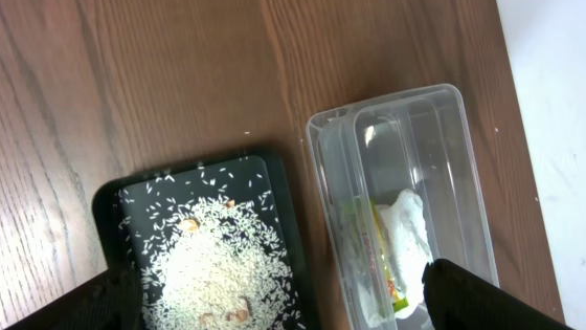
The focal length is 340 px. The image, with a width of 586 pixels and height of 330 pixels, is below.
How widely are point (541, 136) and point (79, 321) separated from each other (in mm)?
595

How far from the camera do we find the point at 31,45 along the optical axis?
324mm

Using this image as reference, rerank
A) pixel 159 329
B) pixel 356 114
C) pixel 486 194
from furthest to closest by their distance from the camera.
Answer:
pixel 486 194
pixel 159 329
pixel 356 114

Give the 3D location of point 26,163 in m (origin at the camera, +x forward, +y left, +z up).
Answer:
(0.324, 0.264, 0.001)

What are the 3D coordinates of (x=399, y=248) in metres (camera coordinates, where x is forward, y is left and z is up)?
(0.411, -0.126, -0.099)

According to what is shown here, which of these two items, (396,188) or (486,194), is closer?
(396,188)

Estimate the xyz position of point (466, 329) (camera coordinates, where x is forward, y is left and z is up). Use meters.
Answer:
(0.081, -0.040, -0.038)

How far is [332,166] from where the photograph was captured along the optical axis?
0.416 metres

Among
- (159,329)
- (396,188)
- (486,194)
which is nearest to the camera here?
(159,329)

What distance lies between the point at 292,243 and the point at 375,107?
18.7cm

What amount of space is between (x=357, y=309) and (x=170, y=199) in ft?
0.868

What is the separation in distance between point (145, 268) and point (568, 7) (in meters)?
0.586

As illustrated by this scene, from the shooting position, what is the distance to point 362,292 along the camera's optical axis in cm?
42.3

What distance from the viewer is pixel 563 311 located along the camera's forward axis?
537 millimetres

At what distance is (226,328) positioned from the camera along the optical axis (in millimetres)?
381

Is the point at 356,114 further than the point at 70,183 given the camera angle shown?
No

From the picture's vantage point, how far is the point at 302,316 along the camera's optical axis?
0.410 metres

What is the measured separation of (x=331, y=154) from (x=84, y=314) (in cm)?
36.1

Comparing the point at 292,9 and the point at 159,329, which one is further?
the point at 292,9

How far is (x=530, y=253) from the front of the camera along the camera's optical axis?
0.518 meters

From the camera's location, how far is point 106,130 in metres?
0.345

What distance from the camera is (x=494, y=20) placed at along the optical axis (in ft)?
1.638

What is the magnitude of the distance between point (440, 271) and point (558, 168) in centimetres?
52.3
